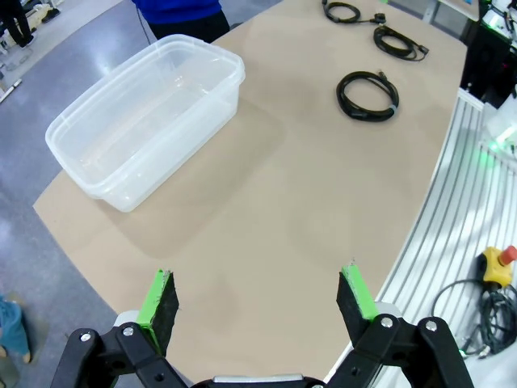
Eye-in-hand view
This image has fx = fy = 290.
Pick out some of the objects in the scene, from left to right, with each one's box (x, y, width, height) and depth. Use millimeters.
- clear plastic bin: [45, 35, 200, 177]; 524 mm
- coiled black cable: [336, 71, 63, 51]; 542 mm
- coiled black cable: [373, 26, 56, 35]; 666 mm

